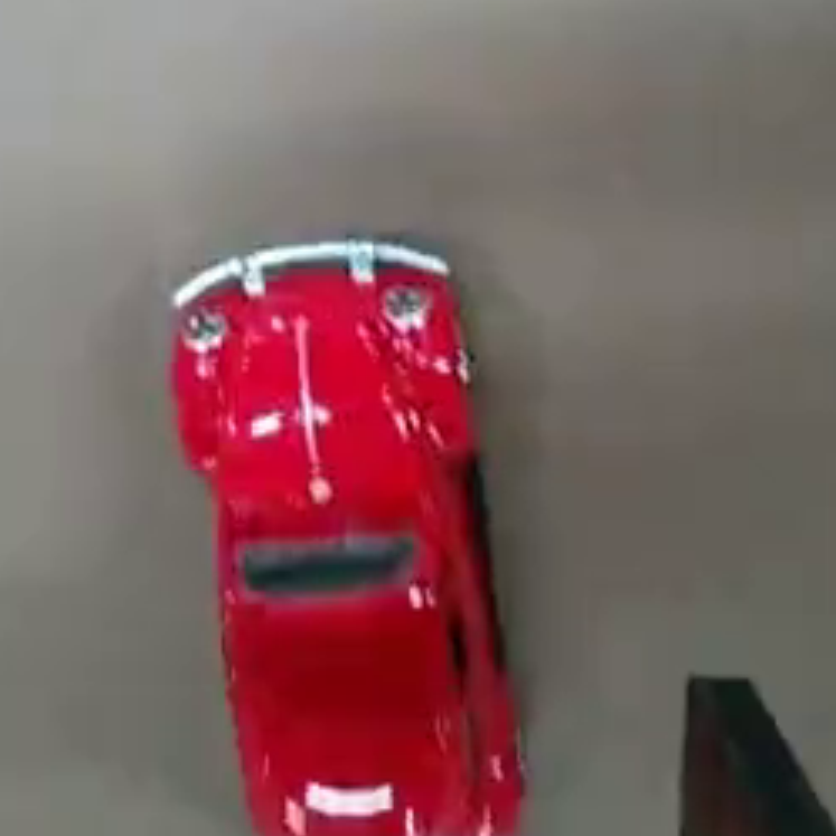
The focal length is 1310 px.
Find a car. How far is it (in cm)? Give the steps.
Location: (330, 579)
Endpoints: (218, 601), (491, 564)
Size in pixels = √((491 − 218)² + (601 − 564)²) = 275 px
Real size ≈ 4.2 cm
Distance = focal length × real size / size in pixels = 1310 × 4.2 / 275 = 20.0 cm
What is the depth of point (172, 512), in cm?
21.9
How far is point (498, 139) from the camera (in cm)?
20.1
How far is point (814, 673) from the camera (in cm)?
21.6
